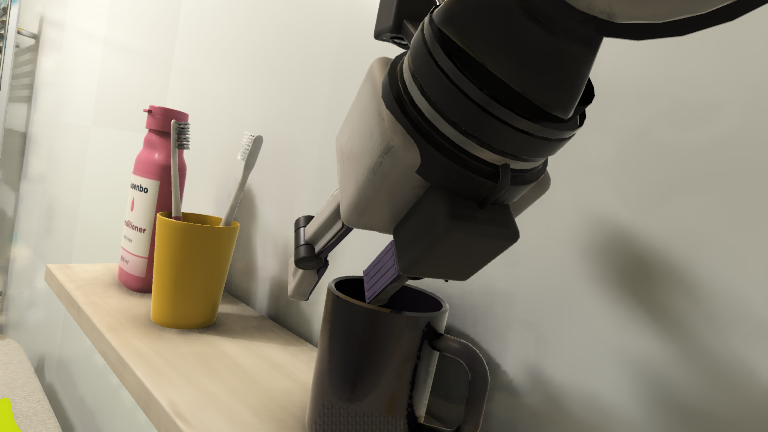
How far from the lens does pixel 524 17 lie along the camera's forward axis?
0.310 feet

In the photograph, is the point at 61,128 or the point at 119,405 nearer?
the point at 119,405

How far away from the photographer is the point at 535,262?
0.261 meters

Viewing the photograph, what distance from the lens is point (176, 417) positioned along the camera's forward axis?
244mm

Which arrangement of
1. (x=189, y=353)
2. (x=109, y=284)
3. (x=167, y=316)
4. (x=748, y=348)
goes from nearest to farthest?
(x=748, y=348) → (x=189, y=353) → (x=167, y=316) → (x=109, y=284)

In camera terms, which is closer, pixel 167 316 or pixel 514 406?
pixel 514 406

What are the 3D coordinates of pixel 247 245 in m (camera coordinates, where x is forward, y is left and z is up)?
(0.475, 0.163, -0.035)

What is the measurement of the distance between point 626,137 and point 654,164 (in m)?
0.022

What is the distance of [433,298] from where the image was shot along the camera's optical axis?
10.88 inches

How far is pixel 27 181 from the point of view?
51.98 inches

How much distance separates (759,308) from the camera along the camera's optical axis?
19.3 centimetres

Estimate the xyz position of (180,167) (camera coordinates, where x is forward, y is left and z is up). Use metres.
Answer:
(0.435, 0.223, 0.053)

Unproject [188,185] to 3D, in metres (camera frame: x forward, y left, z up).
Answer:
(0.583, 0.287, 0.045)

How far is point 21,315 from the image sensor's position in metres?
1.227

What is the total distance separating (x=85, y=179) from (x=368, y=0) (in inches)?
33.99

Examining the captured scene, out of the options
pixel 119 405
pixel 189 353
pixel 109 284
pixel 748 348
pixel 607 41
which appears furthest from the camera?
pixel 119 405

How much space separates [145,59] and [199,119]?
271 mm

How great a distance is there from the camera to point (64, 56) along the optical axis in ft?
3.686

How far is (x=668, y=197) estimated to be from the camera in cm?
21.9

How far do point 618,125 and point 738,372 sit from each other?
0.465ft

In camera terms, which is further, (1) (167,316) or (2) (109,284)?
(2) (109,284)

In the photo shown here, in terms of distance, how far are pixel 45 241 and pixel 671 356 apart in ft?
4.634

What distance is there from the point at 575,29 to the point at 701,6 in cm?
2.4
